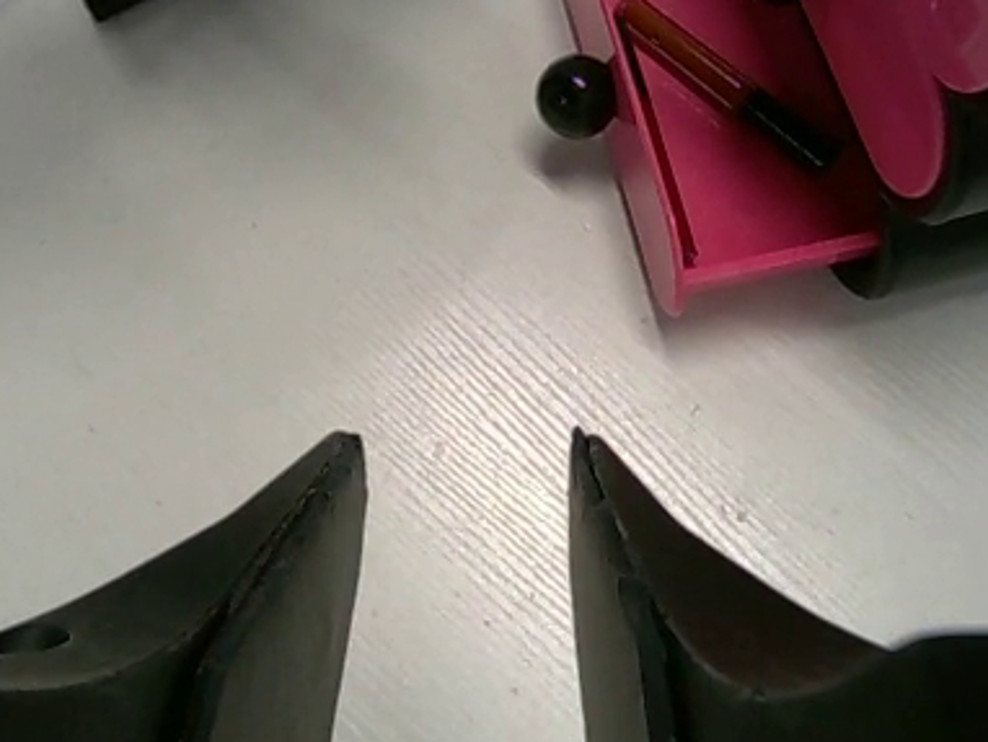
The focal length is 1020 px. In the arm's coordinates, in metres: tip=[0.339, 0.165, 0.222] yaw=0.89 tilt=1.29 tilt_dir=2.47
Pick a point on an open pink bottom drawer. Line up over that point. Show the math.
Open pink bottom drawer: pixel (642, 125)
Spot straight below the gripper: (493, 638)
Error right in the picture ~ 0.049 m
Error up in the picture ~ 0.162 m
Picture right, in the arm's axes = (cos(yaw), sin(yaw)) = (cos(0.89), sin(0.89)) = (0.629, 0.777)
Picture up, in the arm's axes = (-sin(yaw), cos(yaw)) = (-0.777, 0.629)
Move = error right * picture right + error up * picture up = 0.049 * (0.629, 0.777) + 0.162 * (-0.777, 0.629) = (-0.095, 0.140) m
Goal = tip + move = (0.339, 0.165) + (-0.095, 0.140) = (0.244, 0.305) m
Distance to move = sqrt((-0.095)**2 + 0.140**2) = 0.169 m
Lined up before the move (within 0.02 m)? 0.169 >= 0.02, so no
